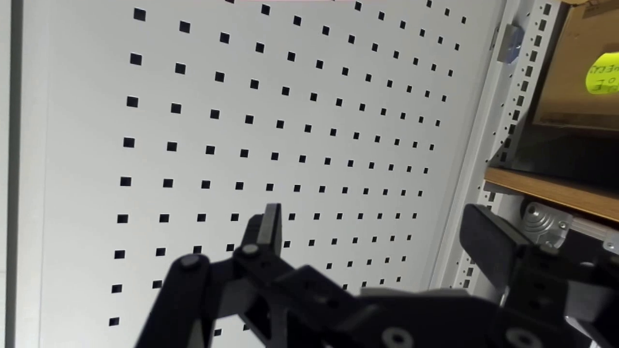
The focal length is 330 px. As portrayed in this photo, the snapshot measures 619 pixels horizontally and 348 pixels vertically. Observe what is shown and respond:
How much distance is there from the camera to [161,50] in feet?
0.996

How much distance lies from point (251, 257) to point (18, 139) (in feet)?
0.930

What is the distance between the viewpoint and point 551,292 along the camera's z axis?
0.287ft

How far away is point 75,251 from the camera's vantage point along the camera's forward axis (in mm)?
312

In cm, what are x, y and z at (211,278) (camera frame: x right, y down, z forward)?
(-3.0, 3.3, 10.6)

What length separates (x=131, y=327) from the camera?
0.353 metres

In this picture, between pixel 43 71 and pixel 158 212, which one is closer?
pixel 43 71

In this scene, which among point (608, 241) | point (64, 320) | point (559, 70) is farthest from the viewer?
point (559, 70)

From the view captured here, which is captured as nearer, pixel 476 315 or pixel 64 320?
pixel 476 315

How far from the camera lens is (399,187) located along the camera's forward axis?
1.611 feet

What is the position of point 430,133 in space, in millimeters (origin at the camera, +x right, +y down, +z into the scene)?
(189, -61, 497)

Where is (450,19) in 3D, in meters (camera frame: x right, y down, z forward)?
(0.203, -0.215, 0.462)

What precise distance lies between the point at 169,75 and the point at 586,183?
0.582 meters

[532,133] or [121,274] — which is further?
[532,133]

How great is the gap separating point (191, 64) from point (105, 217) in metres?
0.168

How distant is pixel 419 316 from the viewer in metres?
0.083

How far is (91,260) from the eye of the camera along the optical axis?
0.320m

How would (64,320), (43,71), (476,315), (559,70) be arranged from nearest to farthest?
(476,315) < (43,71) < (64,320) < (559,70)

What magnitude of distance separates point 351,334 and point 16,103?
330 mm

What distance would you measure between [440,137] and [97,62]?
1.474 feet

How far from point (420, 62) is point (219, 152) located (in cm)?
30.0

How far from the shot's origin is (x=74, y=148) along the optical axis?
0.292m

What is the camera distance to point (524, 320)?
7.5 centimetres
